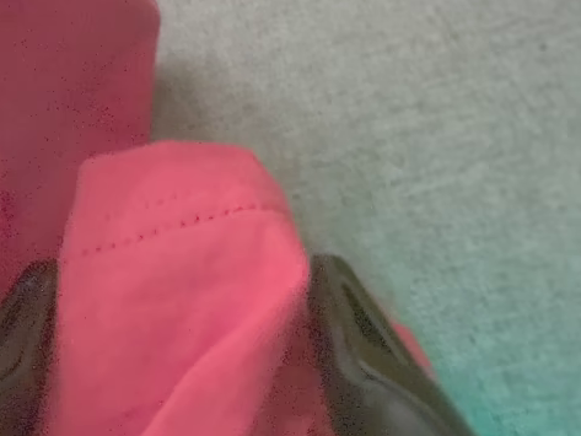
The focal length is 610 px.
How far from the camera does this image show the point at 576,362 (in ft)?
0.34

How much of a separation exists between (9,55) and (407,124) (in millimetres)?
81

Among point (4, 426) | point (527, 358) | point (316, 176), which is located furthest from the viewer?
point (316, 176)

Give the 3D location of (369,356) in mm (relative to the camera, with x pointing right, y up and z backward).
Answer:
(10, -19, -85)

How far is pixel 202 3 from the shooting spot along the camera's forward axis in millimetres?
173

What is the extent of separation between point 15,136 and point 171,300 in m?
0.04

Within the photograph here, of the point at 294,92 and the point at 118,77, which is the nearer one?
the point at 118,77

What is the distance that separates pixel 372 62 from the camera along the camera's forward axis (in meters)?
0.14

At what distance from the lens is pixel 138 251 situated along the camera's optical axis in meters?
0.09

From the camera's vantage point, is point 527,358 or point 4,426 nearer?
point 4,426

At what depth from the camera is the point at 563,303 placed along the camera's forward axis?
0.11 metres

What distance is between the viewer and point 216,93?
15.2 cm

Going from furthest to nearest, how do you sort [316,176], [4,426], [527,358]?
[316,176]
[527,358]
[4,426]

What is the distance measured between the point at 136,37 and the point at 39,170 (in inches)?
1.65

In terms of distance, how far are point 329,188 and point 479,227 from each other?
0.096 feet

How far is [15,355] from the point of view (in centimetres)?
7.7

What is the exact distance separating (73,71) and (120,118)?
0.02 m

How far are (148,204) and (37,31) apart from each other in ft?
0.13

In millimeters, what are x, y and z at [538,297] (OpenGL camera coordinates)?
(41, -14, -111)

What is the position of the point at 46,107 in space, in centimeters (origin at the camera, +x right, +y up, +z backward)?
(-4.5, 2.1, -10.7)

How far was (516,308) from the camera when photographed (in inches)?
4.37

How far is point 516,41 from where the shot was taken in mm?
139
